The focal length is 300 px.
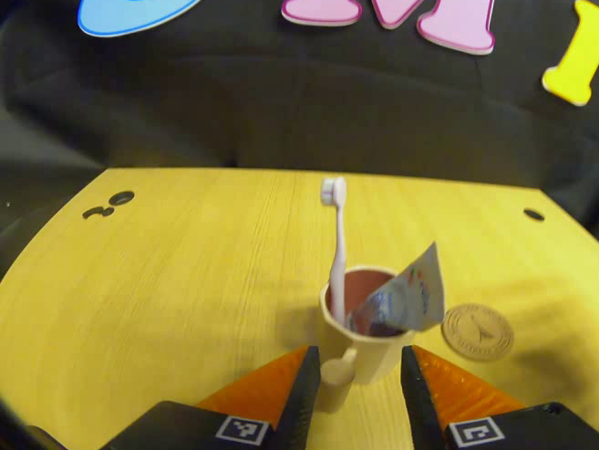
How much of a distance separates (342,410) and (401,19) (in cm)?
57.4

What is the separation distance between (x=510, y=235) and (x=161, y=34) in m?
0.731

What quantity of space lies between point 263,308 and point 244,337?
4.4cm

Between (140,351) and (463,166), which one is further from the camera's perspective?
(463,166)

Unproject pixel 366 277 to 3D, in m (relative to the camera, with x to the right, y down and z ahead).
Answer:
(0.053, 0.049, 0.228)

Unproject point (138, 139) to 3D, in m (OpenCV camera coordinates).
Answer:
(-0.348, -0.194, 0.522)

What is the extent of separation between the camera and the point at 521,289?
0.304 metres

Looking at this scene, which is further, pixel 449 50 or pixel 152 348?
pixel 449 50

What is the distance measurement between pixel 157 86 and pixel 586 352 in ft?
2.655

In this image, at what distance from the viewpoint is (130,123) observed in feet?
1.606

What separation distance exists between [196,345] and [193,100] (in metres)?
0.441

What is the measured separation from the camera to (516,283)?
1.031ft

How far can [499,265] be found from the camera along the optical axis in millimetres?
349

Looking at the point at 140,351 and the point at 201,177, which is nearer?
the point at 140,351

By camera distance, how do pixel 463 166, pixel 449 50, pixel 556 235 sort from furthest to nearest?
pixel 463 166 > pixel 556 235 > pixel 449 50

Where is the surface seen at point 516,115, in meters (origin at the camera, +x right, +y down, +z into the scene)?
(0.419, -0.255, 0.425)

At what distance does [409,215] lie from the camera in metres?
0.458

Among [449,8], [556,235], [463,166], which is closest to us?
[449,8]

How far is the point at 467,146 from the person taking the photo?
502 mm

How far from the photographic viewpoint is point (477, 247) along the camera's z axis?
1.261 feet

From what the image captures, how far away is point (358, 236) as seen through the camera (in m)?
0.410

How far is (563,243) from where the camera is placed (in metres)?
0.385

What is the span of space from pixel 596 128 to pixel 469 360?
2.331ft
